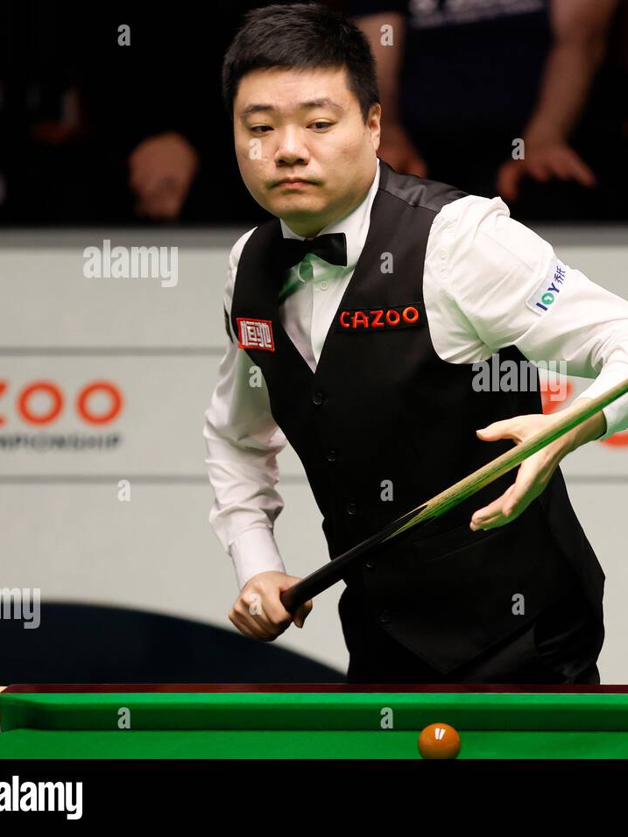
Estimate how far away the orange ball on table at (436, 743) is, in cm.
307.8
